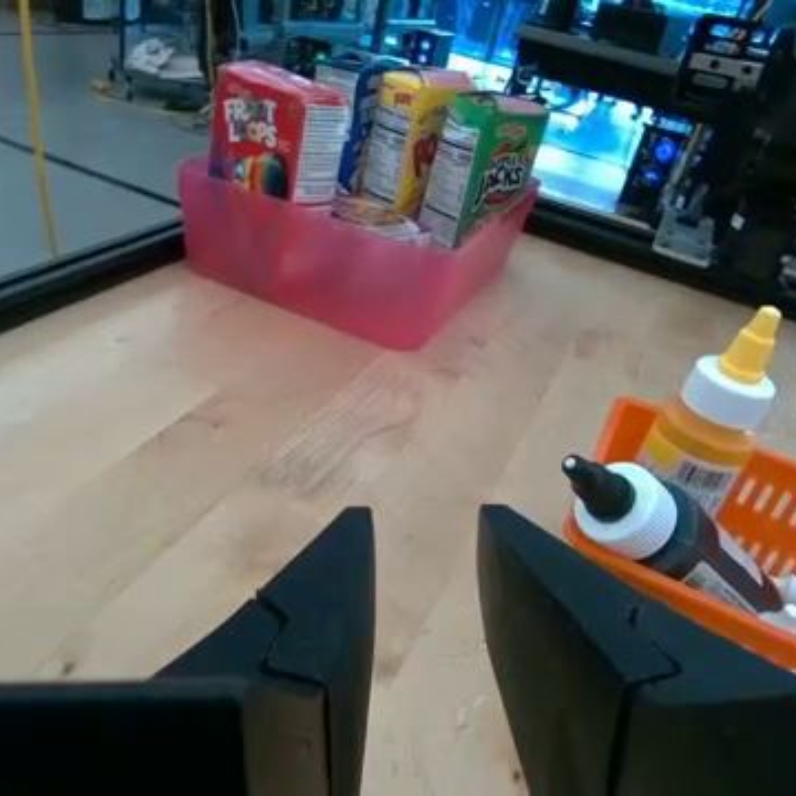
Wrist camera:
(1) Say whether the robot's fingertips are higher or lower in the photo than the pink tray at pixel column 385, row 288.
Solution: Lower
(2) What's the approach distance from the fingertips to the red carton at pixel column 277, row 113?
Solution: 343 mm
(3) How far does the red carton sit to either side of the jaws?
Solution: Left 56 mm
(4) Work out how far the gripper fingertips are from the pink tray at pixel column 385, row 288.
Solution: 308 mm
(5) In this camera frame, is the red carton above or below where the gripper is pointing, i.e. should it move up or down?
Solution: Up
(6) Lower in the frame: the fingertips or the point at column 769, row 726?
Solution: The point at column 769, row 726
